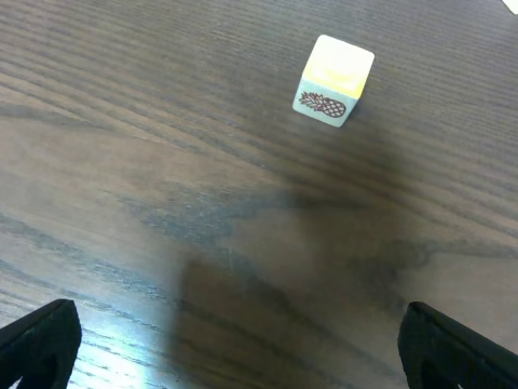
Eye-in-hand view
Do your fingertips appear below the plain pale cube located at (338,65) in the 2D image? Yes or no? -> Yes.
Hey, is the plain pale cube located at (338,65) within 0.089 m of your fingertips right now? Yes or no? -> No.
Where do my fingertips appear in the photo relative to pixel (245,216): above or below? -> Below.
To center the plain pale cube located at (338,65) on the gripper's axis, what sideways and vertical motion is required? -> Right by 0.050 m, up by 0.054 m.
